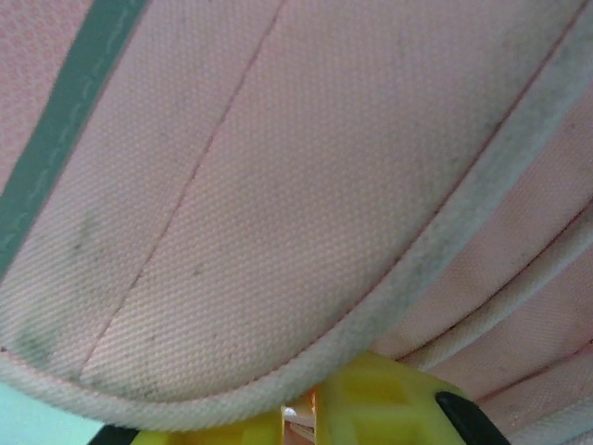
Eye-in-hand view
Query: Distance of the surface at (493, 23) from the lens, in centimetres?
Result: about 5.2 cm
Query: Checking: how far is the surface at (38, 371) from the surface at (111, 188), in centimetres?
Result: about 3.3 cm
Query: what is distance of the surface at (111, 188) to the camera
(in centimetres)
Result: about 6.2 cm
